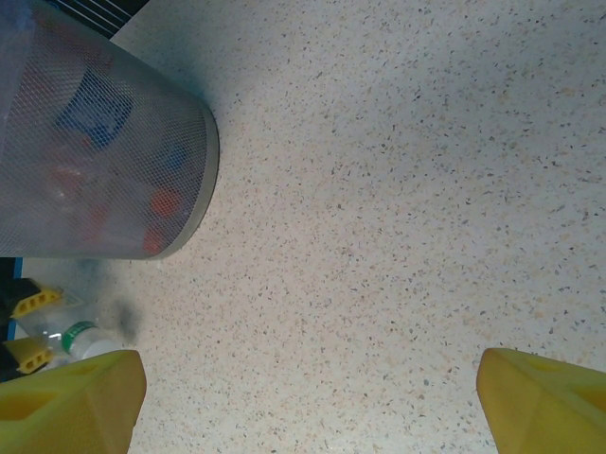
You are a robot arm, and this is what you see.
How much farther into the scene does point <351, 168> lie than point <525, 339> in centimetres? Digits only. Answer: 8.8
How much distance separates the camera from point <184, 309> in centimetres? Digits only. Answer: 40.1
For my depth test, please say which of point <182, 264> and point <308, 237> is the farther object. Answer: point <182, 264>
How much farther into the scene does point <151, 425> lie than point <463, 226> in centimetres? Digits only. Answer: 16.2
